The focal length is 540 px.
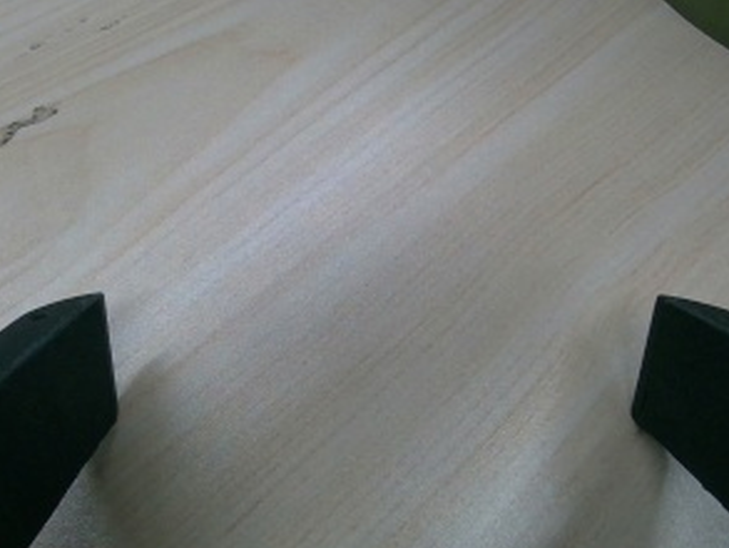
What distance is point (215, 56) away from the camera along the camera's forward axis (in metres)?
0.141

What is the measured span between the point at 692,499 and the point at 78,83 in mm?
163

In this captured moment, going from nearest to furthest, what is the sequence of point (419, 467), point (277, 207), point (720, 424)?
point (720, 424) < point (419, 467) < point (277, 207)

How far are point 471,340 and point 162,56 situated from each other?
0.108 metres

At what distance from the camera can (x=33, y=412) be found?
6.3cm

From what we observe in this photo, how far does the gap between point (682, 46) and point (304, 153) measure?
10.9 centimetres

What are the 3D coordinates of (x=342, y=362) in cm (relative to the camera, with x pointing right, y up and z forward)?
(-0.5, -1.7, 10.6)

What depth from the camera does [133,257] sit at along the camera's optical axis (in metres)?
0.113

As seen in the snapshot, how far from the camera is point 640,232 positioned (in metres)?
0.124

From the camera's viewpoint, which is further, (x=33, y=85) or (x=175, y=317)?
(x=33, y=85)

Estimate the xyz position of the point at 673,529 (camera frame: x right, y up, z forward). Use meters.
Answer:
(0.053, -0.044, 0.097)

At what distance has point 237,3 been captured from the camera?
15.1 cm

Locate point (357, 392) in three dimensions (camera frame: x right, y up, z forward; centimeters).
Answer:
(-0.2, -2.3, 10.3)

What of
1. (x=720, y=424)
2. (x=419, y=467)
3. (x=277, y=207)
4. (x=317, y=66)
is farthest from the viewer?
(x=317, y=66)

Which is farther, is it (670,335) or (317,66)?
(317,66)

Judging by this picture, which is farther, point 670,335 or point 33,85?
point 33,85

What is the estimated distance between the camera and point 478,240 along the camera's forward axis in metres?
0.121

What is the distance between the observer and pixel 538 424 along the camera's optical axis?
4.06 inches

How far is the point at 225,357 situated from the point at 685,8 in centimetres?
15.8

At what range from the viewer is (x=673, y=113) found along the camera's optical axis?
142 millimetres

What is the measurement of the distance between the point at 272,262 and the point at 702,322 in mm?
77

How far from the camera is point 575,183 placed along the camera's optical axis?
5.09 inches

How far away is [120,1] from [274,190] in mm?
81
